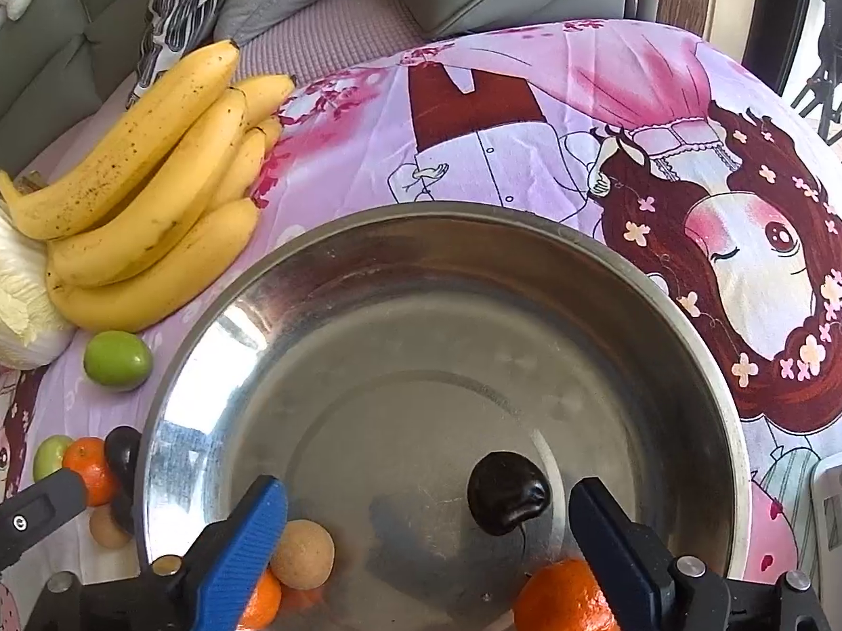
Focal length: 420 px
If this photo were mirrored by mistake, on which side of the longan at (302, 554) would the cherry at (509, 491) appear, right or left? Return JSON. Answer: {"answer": "left"}
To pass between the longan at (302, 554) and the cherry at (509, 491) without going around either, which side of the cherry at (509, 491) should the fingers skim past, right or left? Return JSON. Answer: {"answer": "left"}
